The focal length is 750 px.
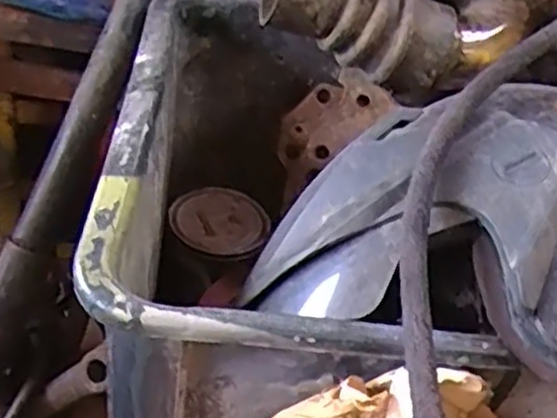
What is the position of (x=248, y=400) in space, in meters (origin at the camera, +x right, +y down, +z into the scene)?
(-0.019, 0.121, 0.468)

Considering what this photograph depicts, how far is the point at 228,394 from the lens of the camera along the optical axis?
1.525 feet

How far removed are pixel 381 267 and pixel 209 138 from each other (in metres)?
0.376

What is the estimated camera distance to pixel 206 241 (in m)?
0.751

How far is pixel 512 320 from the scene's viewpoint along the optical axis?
40.5cm

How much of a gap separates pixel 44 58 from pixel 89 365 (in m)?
0.291

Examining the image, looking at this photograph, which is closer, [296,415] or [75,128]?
[296,415]

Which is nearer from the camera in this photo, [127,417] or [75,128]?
[127,417]

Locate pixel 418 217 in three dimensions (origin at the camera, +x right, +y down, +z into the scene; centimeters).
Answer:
(7.7, 0.5, 41.1)

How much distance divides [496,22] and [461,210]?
272 millimetres

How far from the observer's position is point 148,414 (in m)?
0.476

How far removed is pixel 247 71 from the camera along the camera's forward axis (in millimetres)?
725

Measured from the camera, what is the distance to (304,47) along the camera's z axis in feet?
2.363

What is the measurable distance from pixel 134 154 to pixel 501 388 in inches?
10.81

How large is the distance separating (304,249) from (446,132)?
109 mm

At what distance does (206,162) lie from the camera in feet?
2.603

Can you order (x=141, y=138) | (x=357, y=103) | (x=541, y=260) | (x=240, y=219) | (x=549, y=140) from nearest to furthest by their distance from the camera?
(x=541, y=260)
(x=549, y=140)
(x=141, y=138)
(x=357, y=103)
(x=240, y=219)

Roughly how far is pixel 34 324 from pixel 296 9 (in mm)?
468

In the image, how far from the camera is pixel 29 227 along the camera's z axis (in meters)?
0.696

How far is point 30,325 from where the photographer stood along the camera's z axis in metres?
0.820

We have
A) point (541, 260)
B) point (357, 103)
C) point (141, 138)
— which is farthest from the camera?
point (357, 103)

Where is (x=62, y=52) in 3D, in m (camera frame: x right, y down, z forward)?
(-0.204, -0.148, 0.718)

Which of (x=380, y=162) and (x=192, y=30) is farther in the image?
(x=192, y=30)
